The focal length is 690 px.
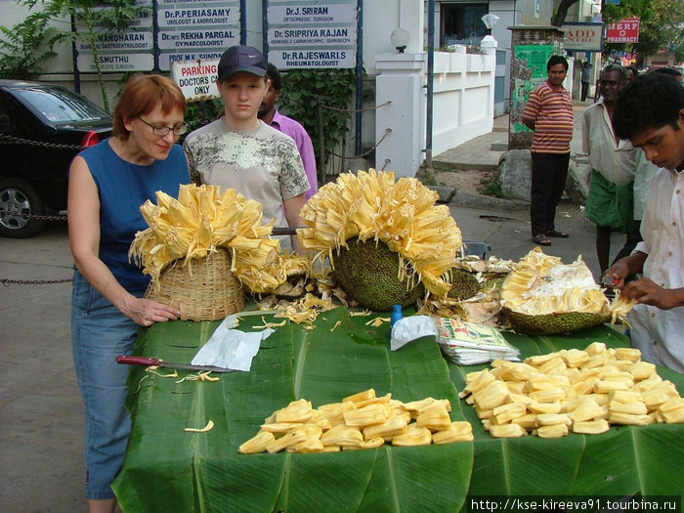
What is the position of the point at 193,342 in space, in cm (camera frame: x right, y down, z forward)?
(-50, 29, 232)

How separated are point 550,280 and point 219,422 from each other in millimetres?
1332

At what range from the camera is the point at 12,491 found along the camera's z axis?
11.1 ft

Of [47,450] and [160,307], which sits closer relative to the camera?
[160,307]

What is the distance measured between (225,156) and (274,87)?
4.91ft

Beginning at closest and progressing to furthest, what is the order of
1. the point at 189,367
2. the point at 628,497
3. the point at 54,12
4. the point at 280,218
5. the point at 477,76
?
1. the point at 628,497
2. the point at 189,367
3. the point at 280,218
4. the point at 54,12
5. the point at 477,76

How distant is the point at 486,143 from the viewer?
1370 centimetres

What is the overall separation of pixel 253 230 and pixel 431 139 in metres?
8.40

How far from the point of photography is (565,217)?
29.1 ft

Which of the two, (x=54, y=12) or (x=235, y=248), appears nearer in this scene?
(x=235, y=248)

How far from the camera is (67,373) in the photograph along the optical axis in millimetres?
4703

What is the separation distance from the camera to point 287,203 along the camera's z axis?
322 centimetres

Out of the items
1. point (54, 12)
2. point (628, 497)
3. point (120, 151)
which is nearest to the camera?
point (628, 497)

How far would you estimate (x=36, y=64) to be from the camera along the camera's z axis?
11.5 metres

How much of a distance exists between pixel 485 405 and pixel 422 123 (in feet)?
28.5

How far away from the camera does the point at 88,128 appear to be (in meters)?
8.03

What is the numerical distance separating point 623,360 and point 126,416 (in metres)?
1.81

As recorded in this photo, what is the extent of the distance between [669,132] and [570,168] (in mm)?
7560

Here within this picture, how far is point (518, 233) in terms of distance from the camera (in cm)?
822

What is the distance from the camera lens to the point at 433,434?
5.97 feet

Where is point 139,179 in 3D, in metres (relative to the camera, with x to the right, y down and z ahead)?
(-0.76, -0.29, 2.56)

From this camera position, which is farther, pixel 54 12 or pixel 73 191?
pixel 54 12

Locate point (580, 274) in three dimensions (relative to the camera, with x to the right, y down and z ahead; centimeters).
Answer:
(88, 6, 252)
